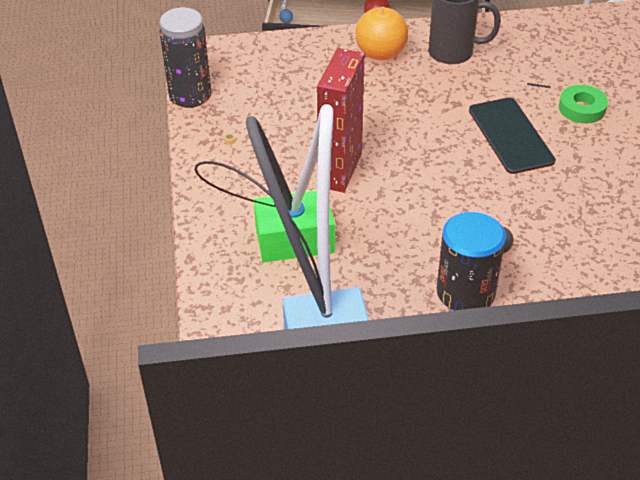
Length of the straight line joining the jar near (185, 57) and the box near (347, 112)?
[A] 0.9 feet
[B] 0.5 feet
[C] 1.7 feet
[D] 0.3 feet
A
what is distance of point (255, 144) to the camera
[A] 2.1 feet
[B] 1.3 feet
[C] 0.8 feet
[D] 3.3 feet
D
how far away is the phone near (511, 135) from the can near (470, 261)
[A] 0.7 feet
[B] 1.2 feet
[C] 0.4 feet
B
